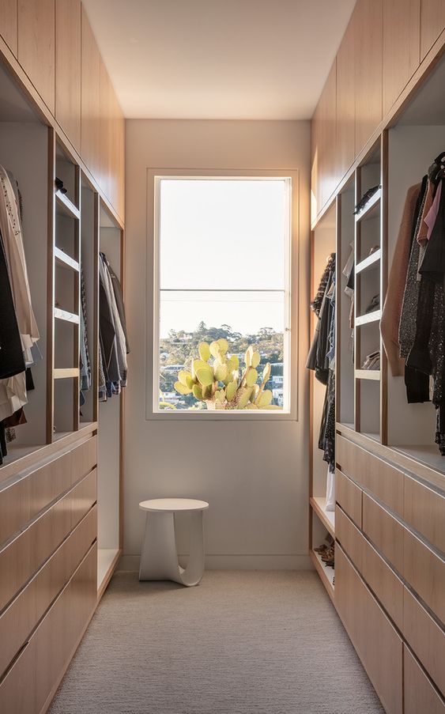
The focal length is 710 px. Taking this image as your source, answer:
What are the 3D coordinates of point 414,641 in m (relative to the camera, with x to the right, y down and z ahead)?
(0.54, 0.80, 1.99)

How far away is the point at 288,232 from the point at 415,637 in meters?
3.02

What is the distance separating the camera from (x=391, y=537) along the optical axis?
2.25 meters

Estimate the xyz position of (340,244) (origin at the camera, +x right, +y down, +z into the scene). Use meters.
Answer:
(0.55, -0.52, 3.33)

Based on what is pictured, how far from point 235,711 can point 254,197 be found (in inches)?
123

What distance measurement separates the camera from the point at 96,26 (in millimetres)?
3195

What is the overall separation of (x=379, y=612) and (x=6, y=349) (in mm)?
1524

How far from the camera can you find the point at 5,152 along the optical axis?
7.98 feet

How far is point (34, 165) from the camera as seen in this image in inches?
96.4

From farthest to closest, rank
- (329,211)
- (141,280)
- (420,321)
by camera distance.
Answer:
(141,280) > (329,211) > (420,321)

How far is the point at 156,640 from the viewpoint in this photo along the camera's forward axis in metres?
3.17

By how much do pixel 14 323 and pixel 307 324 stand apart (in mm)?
2810

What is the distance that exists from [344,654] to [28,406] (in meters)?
1.70

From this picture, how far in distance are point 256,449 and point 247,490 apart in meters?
0.26

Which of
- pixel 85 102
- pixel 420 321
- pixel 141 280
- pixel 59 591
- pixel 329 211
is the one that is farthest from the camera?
pixel 141 280

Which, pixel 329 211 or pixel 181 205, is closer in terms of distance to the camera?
pixel 329 211

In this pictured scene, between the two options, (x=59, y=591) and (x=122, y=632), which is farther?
(x=122, y=632)

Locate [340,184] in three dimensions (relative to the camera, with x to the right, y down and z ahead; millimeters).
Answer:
(543, -794, 3281)

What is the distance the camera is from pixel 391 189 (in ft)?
8.00

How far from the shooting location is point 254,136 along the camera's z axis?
4441mm

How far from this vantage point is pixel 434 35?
185 centimetres

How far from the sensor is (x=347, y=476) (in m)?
3.03

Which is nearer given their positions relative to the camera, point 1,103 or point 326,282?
point 1,103
